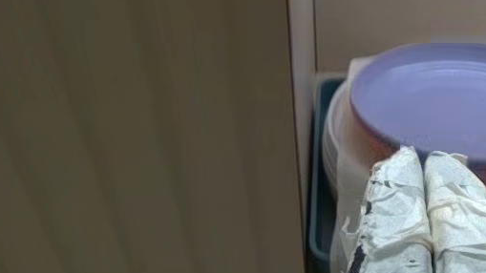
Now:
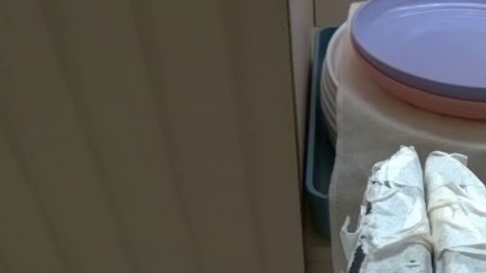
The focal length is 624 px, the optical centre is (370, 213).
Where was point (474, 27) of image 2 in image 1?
[466, 86]
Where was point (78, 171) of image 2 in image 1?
[105, 241]
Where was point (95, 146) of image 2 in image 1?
[121, 220]
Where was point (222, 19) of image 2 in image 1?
[237, 119]
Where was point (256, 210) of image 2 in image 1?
out of view
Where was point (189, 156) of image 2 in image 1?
[205, 228]
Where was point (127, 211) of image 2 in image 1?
out of view
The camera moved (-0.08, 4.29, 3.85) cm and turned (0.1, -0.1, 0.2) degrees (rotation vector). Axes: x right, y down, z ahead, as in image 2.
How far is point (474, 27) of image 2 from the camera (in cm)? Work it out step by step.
Match in image 1: (466, 86)
Lens distortion: small
With the camera's turn undone = (466, 86) rotated by (-0.1, 0.1, -0.2) degrees = (467, 87)
Parallax in y = 87 - 27 = 60 px
Pixels from centre = 87 - 213 = -126 px
Depth = (focal length × move down - pixels from centre × move ahead) / parallax = (624 × 4.29 - (-126) × 3.85) / 60 = (2676.96 - (-485.1)) / 60 = 3162.06 / 60 = 52.7 cm
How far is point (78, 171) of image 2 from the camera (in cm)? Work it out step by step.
Match in image 1: (105, 241)
Lens distortion: small
With the camera's turn undone = (105, 241) rotated by (-0.1, 0.1, -0.2) degrees = (106, 243)
Parallax in y = 243 - 171 = 72 px
Pixels from centre = 243 - 213 = 30 px
Depth = (focal length × move down - pixels from centre × move ahead) / parallax = (624 × 4.29 - 30 × 3.85) / 72 = (2676.96 - 115.5) / 72 = 2561.46 / 72 = 35.6 cm
